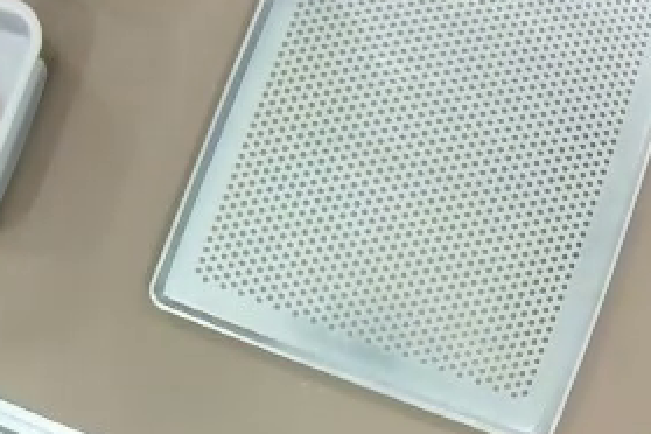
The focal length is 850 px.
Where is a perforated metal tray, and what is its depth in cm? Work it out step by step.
Position in the image: (402, 222)
Edge pixels: (241, 52), (634, 201)
Apparent size = √((634 - 241)² + (201 - 52)²) = 420 px
Physical size ≈ 30.8 cm
Distance from the camera = focal length · physical size / apparent size = 850 · 30.8 / 420 = 62.3 cm
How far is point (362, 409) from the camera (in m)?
0.596
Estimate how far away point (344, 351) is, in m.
0.597
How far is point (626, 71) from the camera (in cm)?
59.2
